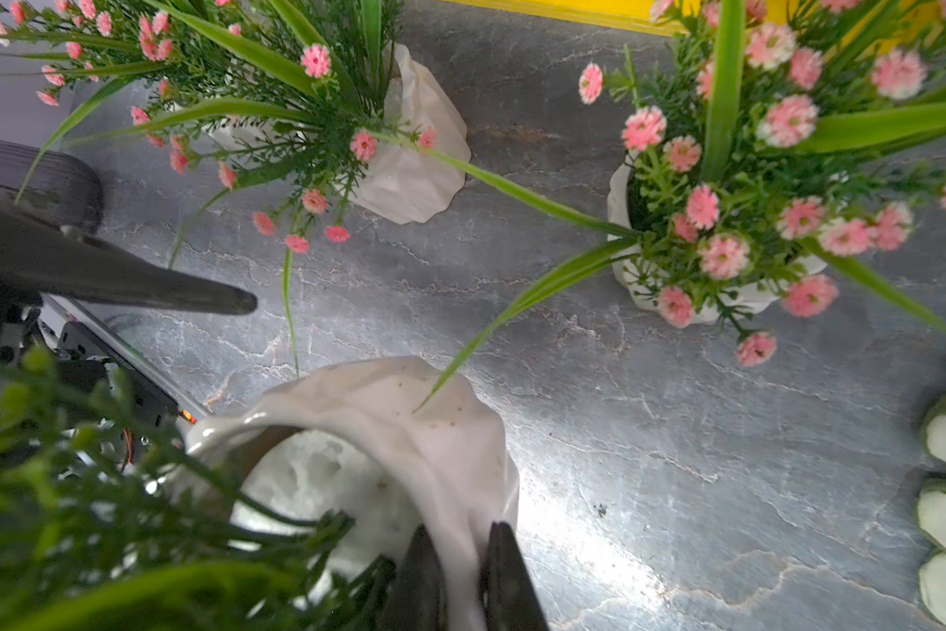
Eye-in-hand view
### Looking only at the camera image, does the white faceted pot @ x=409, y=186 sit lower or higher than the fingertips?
The white faceted pot @ x=409, y=186 is higher in the camera image.

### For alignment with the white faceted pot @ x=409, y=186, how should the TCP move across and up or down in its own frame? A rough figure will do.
Move the gripper 3 centimetres to the left and 4 centimetres up.

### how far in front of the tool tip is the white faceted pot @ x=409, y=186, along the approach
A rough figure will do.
The white faceted pot @ x=409, y=186: 20 centimetres.

